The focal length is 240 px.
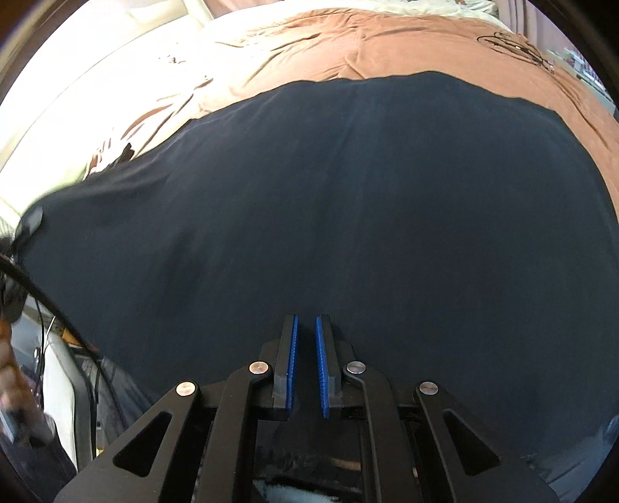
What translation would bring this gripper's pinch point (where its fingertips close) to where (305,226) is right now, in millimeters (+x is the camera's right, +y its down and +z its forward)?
(-3, -58, 20)

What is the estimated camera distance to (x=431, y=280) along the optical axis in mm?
120

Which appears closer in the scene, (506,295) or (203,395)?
(203,395)

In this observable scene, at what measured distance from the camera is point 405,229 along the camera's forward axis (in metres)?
0.134

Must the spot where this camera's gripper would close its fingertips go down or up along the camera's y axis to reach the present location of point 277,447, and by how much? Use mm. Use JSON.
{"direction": "down", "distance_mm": 59}

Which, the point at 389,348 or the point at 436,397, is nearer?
the point at 436,397

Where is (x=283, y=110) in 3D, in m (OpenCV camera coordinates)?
(-0.023, -0.142, 0.200)

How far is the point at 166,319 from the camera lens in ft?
0.459

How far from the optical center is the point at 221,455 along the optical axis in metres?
0.043

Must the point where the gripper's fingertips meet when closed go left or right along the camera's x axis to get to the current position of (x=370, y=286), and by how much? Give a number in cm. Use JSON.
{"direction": "right", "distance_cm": 3.1}

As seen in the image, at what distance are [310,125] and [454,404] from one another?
207mm

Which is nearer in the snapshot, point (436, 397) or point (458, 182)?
point (436, 397)

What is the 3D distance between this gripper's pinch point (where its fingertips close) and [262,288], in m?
0.037

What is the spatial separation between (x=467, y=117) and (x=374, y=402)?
0.224m

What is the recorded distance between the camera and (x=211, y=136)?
212 millimetres

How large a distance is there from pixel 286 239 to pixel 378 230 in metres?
0.056

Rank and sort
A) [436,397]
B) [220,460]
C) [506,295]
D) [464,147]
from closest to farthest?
[220,460] < [436,397] < [506,295] < [464,147]

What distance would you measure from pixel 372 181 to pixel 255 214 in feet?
0.262

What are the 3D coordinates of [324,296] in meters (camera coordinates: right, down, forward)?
(0.009, 0.019, 0.130)

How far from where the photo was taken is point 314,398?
0.109 meters

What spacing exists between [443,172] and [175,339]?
8.12 inches

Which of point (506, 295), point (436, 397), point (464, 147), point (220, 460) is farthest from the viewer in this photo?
point (464, 147)

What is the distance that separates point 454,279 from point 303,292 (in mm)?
84

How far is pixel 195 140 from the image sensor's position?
0.718 feet

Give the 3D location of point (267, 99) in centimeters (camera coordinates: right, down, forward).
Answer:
(-4.3, -17.2, 21.7)

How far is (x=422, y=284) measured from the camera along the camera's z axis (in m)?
0.120

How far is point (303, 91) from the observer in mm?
208
